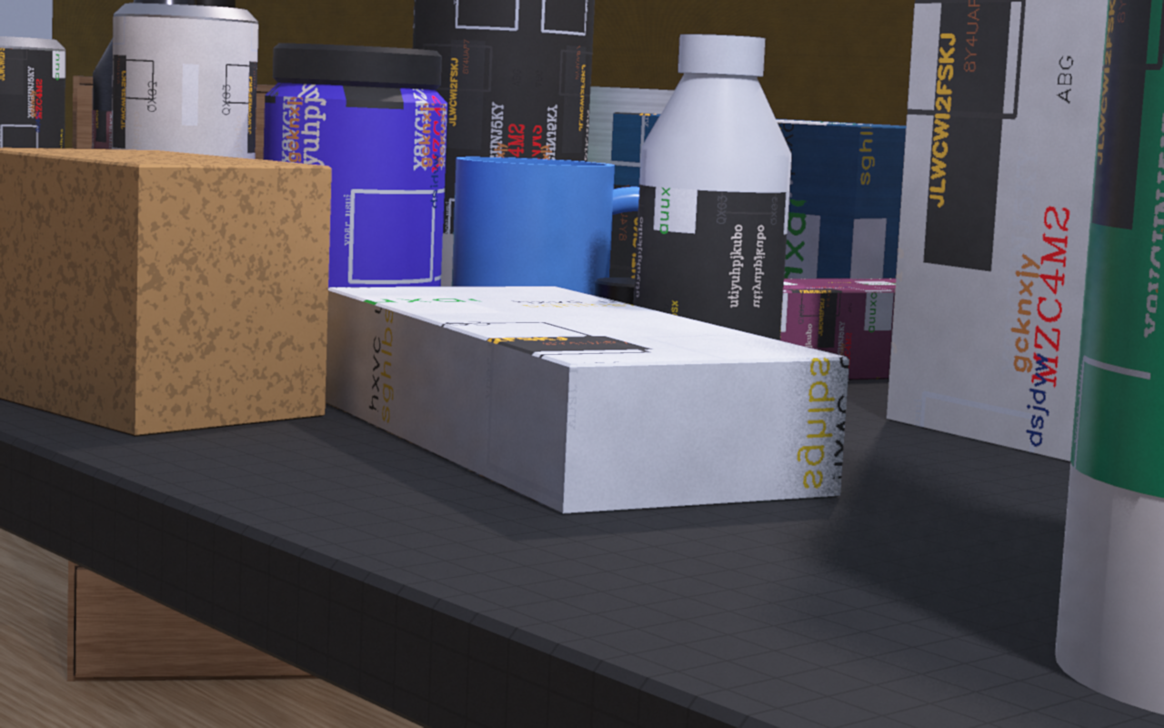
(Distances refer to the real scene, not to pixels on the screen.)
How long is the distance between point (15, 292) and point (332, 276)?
0.448 ft

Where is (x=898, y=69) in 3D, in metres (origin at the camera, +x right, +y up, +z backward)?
(0.712, 0.663, -4.381)

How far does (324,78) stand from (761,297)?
0.609ft

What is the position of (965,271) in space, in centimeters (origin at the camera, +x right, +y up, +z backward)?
(12.8, 3.1, -65.0)

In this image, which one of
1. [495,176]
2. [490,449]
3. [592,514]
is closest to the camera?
[592,514]

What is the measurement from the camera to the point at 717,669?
0.375 meters

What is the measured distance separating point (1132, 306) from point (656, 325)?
0.246m

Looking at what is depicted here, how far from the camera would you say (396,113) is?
0.729 meters

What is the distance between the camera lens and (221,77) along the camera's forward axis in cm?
71.2

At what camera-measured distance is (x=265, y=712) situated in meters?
2.339

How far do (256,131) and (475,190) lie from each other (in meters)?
1.551

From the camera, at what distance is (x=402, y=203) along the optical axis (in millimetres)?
736

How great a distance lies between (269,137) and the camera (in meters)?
0.743

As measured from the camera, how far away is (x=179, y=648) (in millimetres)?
2429

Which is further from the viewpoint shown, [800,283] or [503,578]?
[800,283]

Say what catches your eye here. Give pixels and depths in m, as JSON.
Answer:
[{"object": "box", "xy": [163, 288], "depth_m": 0.587}]

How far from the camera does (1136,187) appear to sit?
35.9 centimetres

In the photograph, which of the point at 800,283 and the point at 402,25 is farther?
the point at 402,25
